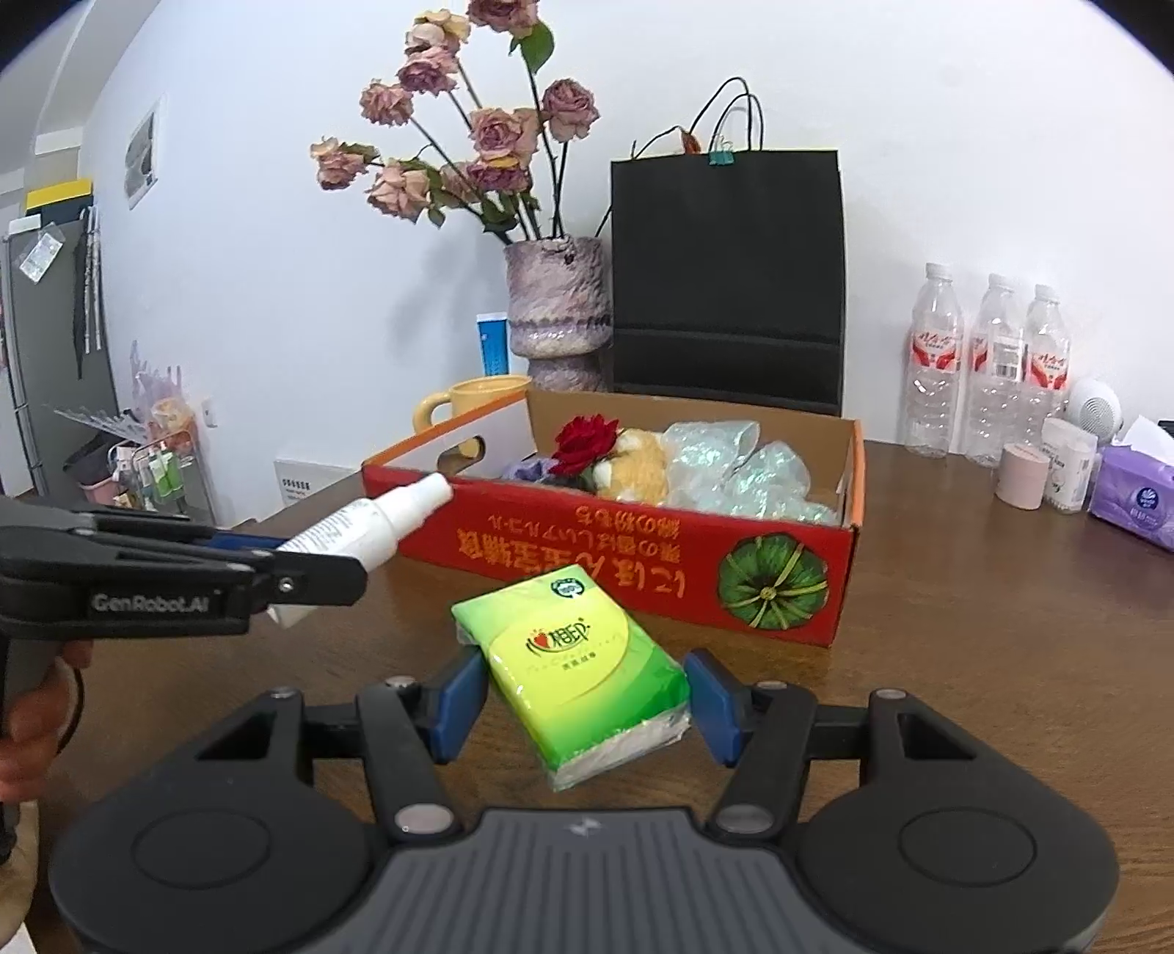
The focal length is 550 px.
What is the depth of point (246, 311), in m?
1.087
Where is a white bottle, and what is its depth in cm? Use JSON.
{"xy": [935, 343], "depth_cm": 48.4}
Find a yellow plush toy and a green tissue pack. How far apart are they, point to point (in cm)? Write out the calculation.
Yellow plush toy: at (629, 475), depth ≈ 37.8 cm
Green tissue pack: at (588, 684), depth ≈ 13.3 cm
Offset across the image ≈ 8.2 cm
Depth offset = 37.8 − 13.3 = 24.5 cm
Straight-line distance = √(offset across the image² + depth offset²) = √(8.2² + 24.5²) = 25.8 cm
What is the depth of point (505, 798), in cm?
19.9
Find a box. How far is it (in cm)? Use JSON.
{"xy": [695, 568], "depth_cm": 28.3}
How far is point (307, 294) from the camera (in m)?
0.965
